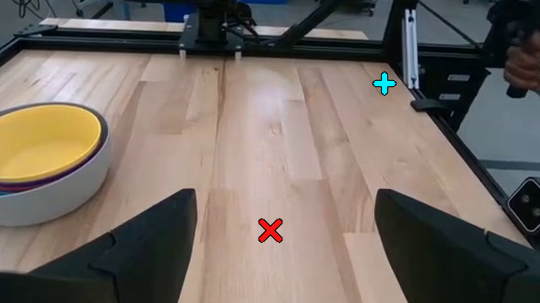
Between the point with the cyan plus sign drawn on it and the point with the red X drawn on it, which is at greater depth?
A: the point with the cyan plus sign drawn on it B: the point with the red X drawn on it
A
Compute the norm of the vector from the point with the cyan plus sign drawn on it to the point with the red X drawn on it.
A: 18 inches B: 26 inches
A
